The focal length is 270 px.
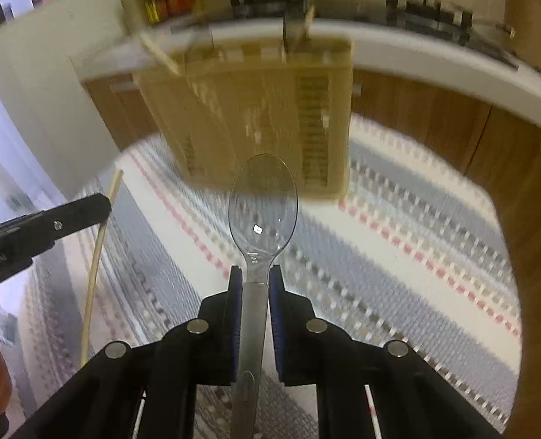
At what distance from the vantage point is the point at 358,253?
224mm

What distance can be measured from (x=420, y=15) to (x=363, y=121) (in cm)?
38.2

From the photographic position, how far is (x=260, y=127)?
207 millimetres

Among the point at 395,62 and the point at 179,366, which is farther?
the point at 395,62

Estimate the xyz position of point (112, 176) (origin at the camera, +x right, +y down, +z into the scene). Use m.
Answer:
(-0.241, -0.065, 0.350)

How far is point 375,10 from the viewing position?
1.419 ft

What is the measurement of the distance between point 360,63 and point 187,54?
0.835 feet

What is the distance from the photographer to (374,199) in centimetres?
25.5

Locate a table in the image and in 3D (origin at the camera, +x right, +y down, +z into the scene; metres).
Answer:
(408,242), at (0.127, 0.022, 0.221)

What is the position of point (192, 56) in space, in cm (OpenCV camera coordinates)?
(-7.6, -16.2, 22.0)

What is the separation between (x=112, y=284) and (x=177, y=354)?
8.83 inches

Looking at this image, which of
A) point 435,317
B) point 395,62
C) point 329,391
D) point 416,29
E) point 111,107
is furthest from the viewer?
point 111,107

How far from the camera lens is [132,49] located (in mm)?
449

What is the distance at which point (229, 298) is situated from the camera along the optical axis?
9.5 cm

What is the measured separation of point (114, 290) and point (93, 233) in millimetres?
101

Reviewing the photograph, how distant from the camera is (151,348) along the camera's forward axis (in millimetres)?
73

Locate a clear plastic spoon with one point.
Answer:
[262, 208]

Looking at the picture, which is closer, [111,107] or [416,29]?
[416,29]

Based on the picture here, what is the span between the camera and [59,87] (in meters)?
0.508
